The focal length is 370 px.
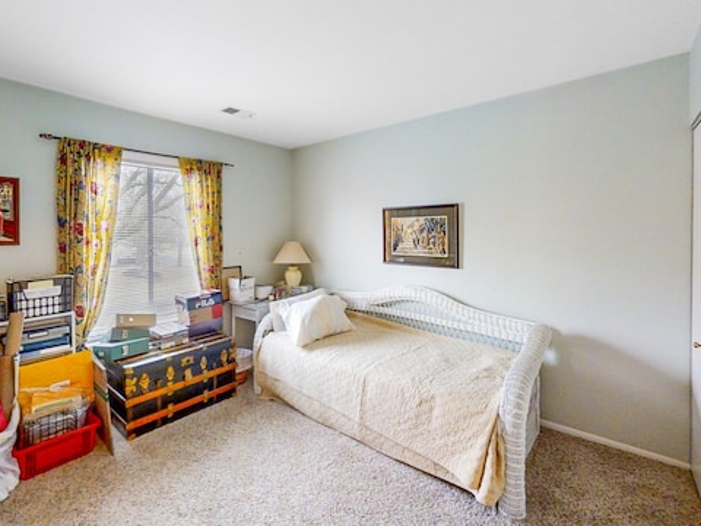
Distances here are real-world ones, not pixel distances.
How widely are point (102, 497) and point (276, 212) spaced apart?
302 cm

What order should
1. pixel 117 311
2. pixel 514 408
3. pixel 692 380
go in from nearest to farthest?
pixel 514 408
pixel 692 380
pixel 117 311

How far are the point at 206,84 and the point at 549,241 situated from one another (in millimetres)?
2679

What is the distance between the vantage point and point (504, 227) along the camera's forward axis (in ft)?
9.59

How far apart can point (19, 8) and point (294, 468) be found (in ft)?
9.14

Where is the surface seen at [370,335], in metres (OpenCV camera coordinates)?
(0.16, 0.65, 3.27)

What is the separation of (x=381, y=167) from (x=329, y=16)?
1903 millimetres

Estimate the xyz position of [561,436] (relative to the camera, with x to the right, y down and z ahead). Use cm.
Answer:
(149, 123, 269)

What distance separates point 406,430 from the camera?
225 cm

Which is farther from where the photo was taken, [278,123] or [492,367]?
[278,123]

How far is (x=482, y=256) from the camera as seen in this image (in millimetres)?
3042

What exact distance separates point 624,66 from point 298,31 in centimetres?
204

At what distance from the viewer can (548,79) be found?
256cm

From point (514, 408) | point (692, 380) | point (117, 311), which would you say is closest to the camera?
point (514, 408)

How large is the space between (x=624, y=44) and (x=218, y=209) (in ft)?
10.7

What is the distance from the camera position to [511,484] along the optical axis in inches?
73.3

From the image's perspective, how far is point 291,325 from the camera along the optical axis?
3.09 m

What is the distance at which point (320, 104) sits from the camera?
115 inches

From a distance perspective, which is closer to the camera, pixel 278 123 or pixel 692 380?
pixel 692 380

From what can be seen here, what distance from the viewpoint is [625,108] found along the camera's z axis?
7.94 feet

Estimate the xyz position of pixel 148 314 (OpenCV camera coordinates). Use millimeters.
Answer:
(-1681, 430, 2926)

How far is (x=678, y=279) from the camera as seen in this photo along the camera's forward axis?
7.57 feet

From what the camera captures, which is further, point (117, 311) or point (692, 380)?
point (117, 311)
